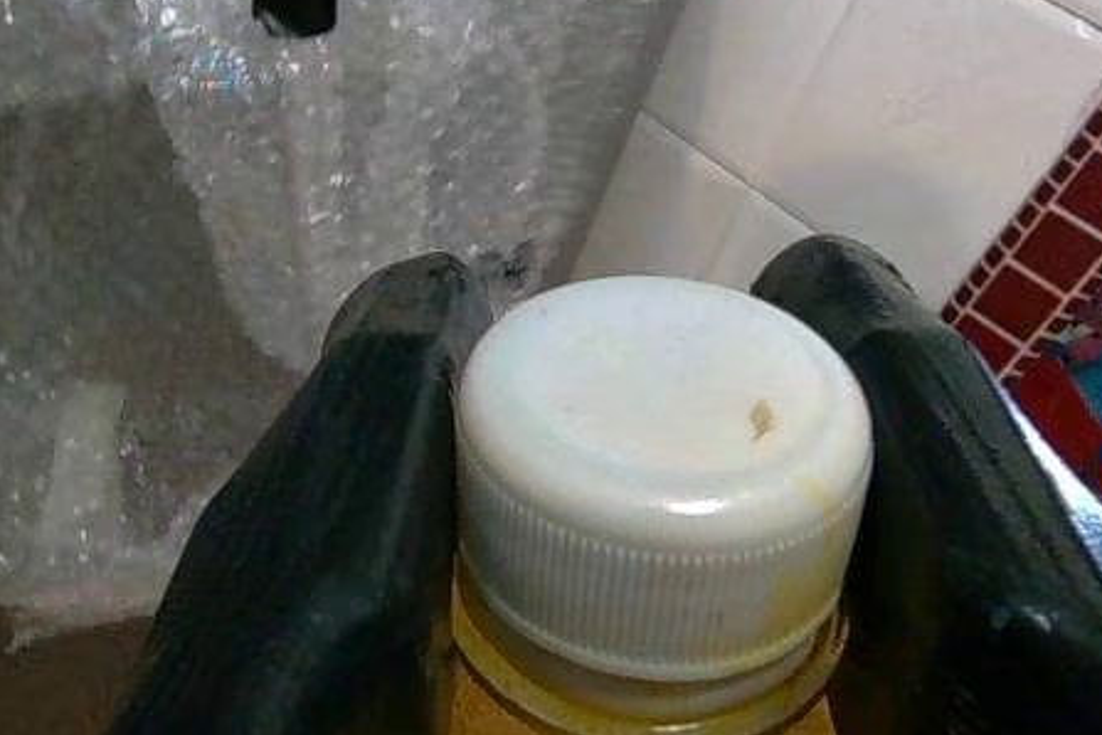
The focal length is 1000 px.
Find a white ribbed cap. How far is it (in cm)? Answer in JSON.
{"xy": [664, 437], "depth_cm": 6.5}
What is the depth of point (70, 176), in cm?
27.6
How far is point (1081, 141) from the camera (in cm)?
66.6
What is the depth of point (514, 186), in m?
0.353
